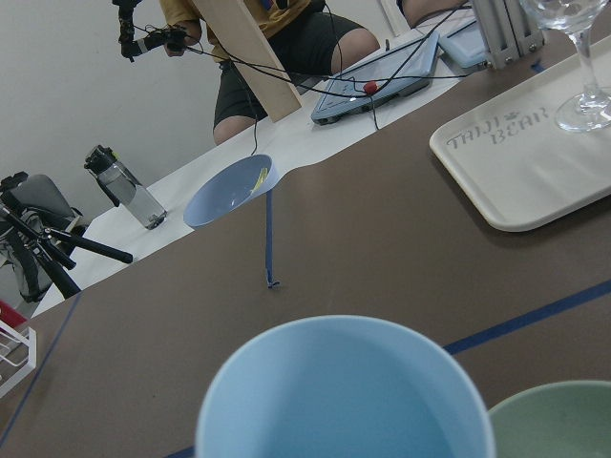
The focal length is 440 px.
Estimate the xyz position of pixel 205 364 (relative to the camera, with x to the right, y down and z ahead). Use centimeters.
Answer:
(-10.6, 14.0, 46.9)

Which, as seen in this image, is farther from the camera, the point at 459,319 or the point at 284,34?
the point at 284,34

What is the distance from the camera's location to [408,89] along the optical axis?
0.904 meters

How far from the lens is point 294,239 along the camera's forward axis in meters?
0.558

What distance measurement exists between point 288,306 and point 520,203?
9.67 inches

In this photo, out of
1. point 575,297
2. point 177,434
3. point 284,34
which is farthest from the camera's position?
point 284,34

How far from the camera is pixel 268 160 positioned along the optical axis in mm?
816

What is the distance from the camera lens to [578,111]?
17.44 inches

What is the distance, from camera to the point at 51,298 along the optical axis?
103.6cm

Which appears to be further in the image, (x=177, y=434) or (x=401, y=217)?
(x=401, y=217)

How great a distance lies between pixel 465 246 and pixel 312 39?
118.2 cm

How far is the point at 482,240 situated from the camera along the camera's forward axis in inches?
15.59

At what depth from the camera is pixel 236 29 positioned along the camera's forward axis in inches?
43.65

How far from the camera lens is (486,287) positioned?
358 mm

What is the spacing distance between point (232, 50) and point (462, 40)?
1.848 ft

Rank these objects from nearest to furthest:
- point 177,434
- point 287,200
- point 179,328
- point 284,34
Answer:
1. point 177,434
2. point 179,328
3. point 287,200
4. point 284,34

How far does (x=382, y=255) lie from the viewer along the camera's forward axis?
1.481 feet

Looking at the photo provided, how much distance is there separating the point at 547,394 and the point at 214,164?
44.49 inches

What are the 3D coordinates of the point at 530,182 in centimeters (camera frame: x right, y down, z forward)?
(20.9, -4.6, 41.4)

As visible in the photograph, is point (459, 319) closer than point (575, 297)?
No

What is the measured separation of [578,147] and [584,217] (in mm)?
93

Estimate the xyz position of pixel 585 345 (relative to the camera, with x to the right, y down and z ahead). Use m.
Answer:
(0.181, 0.074, 0.286)

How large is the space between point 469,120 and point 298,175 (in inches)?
10.19
